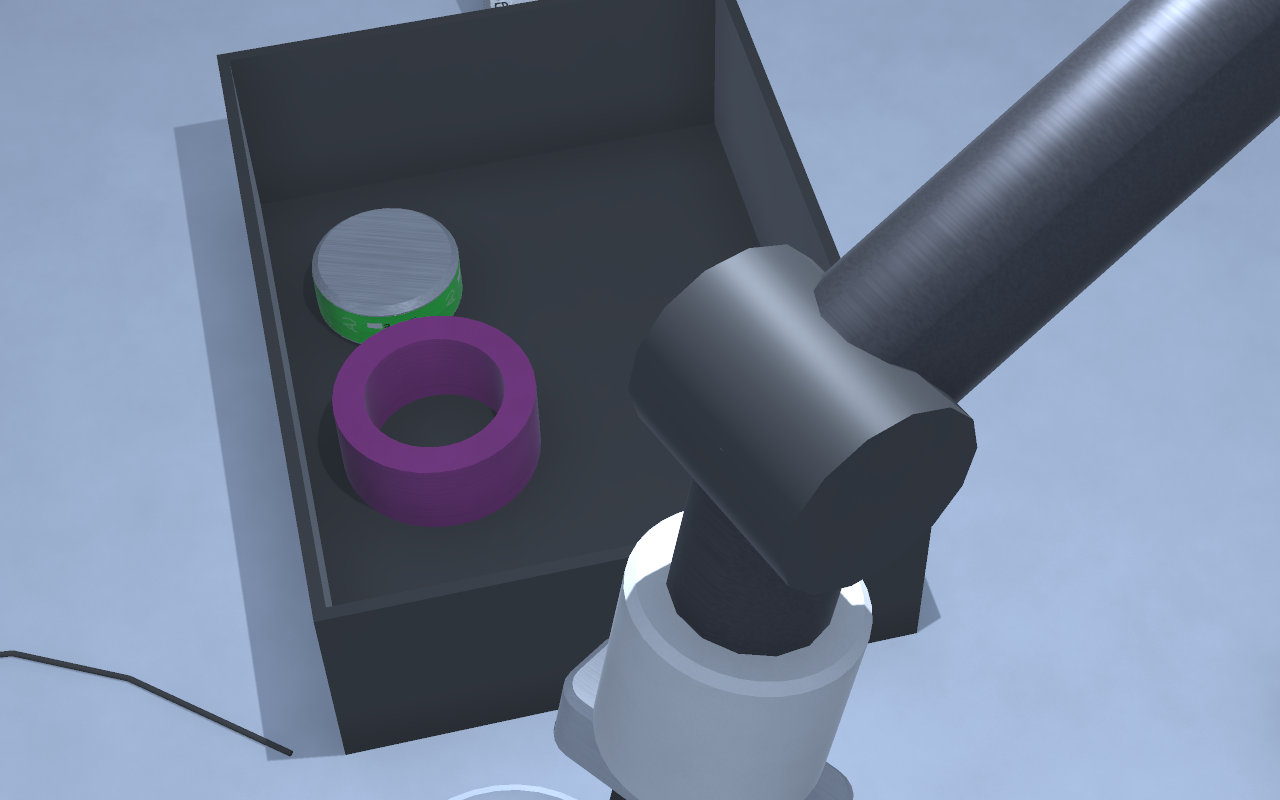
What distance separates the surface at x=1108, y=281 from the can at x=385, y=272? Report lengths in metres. 0.42 meters
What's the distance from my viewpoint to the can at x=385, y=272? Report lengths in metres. 1.27 meters
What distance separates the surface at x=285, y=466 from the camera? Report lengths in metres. 1.23 meters
